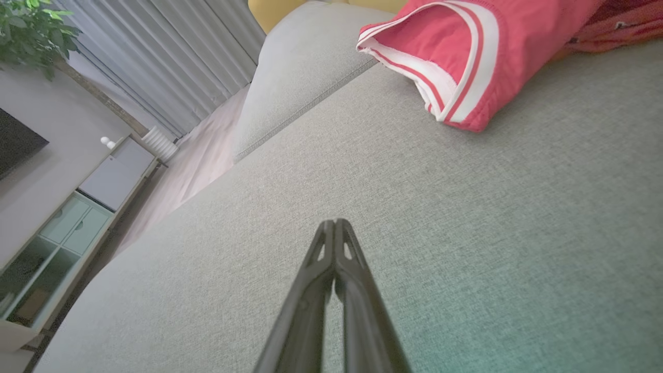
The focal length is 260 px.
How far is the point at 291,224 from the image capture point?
0.760 ft

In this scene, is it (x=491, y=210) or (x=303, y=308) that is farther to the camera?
(x=491, y=210)

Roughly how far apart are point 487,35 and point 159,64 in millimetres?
4083

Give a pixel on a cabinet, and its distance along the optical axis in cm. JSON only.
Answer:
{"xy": [77, 217], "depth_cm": 181.6}

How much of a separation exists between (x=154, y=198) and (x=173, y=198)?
552 mm

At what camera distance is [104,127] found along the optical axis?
2.743 m

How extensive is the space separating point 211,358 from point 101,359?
0.206 meters

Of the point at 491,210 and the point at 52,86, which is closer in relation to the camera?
the point at 491,210

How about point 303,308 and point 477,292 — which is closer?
point 303,308

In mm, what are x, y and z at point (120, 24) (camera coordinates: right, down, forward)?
(-2443, -2120, 2808)

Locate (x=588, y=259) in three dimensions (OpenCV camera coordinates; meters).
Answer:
(0.118, 0.024, 0.113)

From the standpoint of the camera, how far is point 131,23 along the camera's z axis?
2822mm

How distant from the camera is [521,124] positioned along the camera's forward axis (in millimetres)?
171

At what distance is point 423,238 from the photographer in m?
0.160

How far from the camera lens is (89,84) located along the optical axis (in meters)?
2.584

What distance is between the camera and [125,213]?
260.6cm

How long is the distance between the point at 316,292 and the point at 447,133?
17.9 centimetres

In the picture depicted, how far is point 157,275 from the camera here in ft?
1.056
